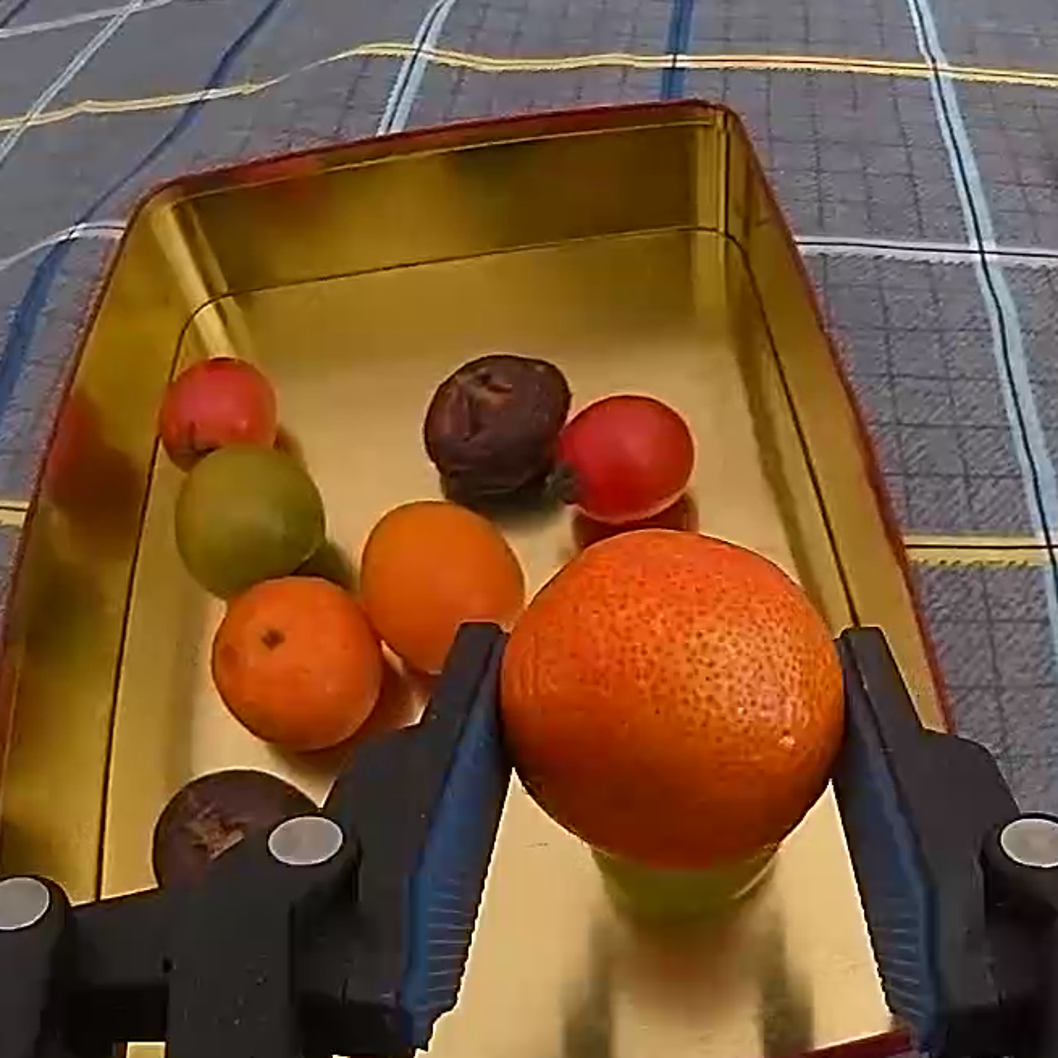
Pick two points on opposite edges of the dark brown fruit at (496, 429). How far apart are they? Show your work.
Actual span ≈ 3.4 cm
Endpoints: (496, 356), (496, 499)
Span in pixels = 499 − 356 = 143 px
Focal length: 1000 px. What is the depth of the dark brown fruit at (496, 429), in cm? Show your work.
Distance = focal length × actual span ÷ span in pixels = 1000 × 3.4 ÷ 143 = 23.8 cm
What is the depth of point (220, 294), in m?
0.284
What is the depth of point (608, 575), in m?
0.099
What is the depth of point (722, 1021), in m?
0.160
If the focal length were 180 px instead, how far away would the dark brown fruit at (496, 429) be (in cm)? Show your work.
Distance = focal length × actual span ÷ span in pixels = 180 × 3.4 ÷ 143 = 4.3 cm
